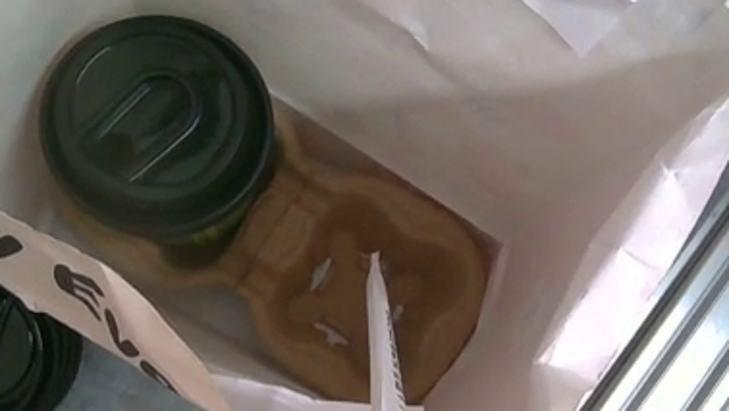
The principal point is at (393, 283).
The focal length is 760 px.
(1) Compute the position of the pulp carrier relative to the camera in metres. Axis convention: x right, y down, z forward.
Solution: (-0.025, -0.005, 0.391)
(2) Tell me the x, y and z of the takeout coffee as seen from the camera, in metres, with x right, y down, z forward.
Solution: (-0.088, -0.058, 0.285)
